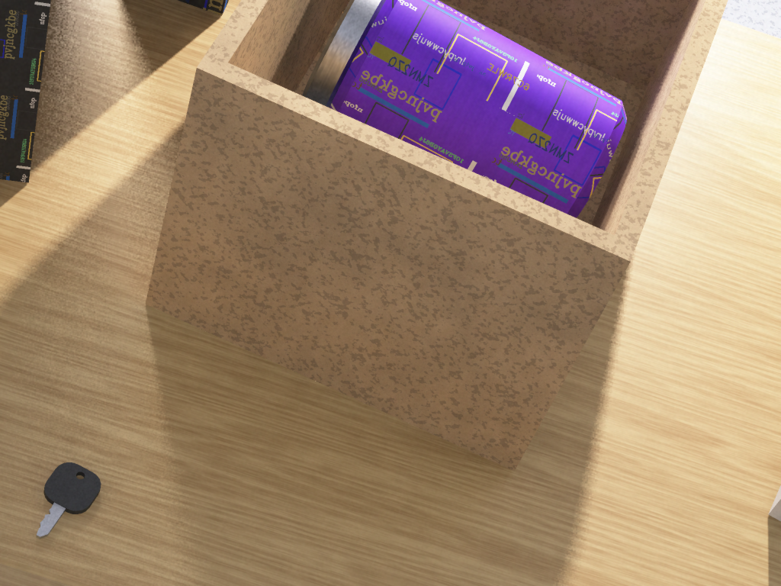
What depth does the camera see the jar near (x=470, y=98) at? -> 85.7 centimeters
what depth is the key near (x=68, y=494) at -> 81.4 centimeters
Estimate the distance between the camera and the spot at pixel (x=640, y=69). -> 105.5 centimeters
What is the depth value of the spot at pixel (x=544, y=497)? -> 87.8 centimeters
